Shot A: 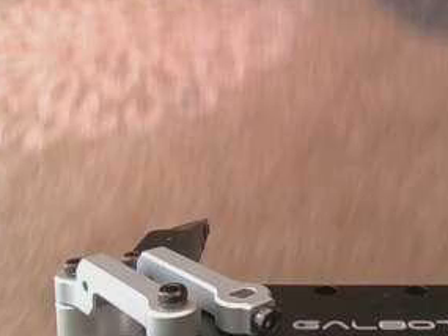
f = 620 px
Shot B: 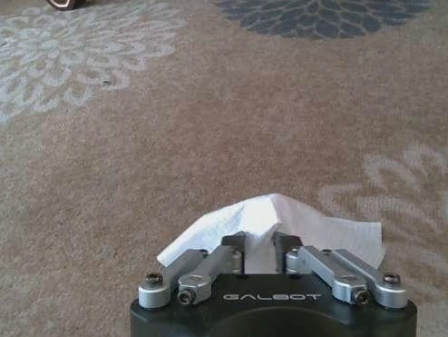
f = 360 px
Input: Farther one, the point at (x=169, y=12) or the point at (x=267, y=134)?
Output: The point at (x=169, y=12).
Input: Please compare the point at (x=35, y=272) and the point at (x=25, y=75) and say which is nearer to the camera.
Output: The point at (x=35, y=272).
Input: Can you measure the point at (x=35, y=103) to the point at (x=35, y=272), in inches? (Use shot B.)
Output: Approx. 10.3in.
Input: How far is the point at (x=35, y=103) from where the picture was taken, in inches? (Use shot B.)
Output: Approx. 18.4in.
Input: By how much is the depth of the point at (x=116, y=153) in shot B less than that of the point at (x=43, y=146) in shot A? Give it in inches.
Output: 5.4in.
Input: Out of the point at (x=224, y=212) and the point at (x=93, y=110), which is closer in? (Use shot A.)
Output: The point at (x=224, y=212).
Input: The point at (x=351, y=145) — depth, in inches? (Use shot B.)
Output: Approx. 13.3in.
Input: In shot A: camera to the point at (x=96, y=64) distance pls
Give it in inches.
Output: Approx. 22.9in.
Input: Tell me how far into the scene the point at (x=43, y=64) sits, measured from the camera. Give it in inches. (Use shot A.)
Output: Approx. 23.9in.
